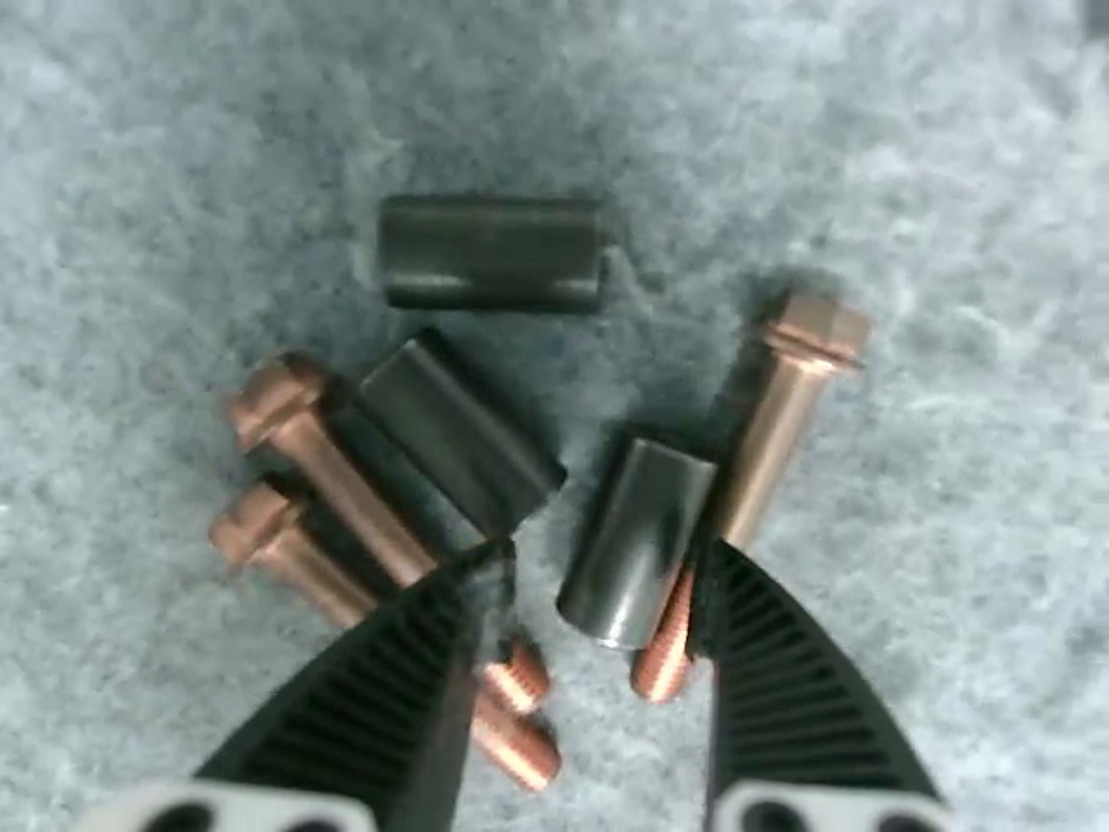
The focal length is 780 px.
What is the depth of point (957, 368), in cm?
13.1
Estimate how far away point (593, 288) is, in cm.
11.8
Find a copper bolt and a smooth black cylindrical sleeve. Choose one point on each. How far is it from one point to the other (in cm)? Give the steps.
Copper bolt: pixel (260, 529), depth ≈ 12.7 cm
Smooth black cylindrical sleeve: pixel (453, 252), depth ≈ 11.8 cm
Offset across the image ≈ 5.4 cm
Depth offset = 12.7 - 11.8 = 0.9 cm
Distance = √(offset across the image² + depth offset²) = √(5.4² + 0.9²) = 5.5 cm
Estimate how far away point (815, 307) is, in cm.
12.4
